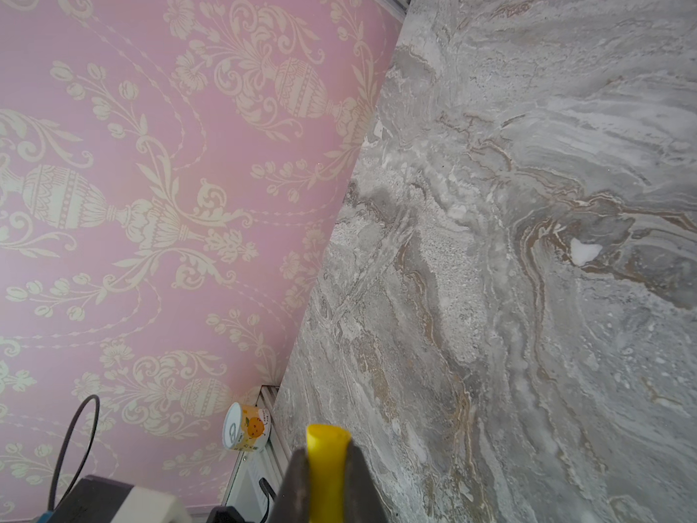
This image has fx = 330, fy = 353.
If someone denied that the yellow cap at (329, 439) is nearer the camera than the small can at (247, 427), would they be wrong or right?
wrong
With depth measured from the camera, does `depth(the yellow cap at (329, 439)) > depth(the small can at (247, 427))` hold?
no
